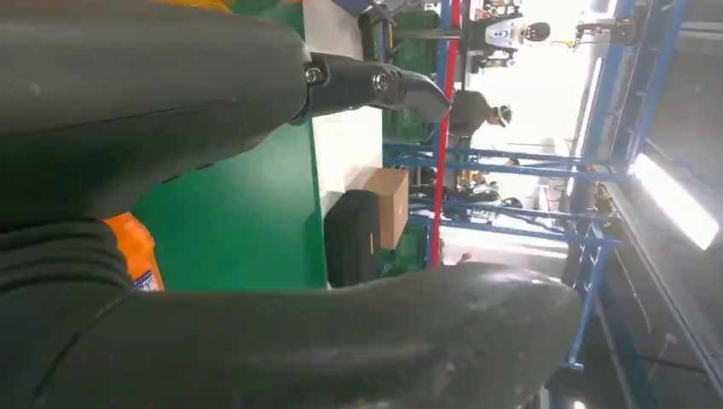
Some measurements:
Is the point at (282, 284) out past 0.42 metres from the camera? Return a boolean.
true
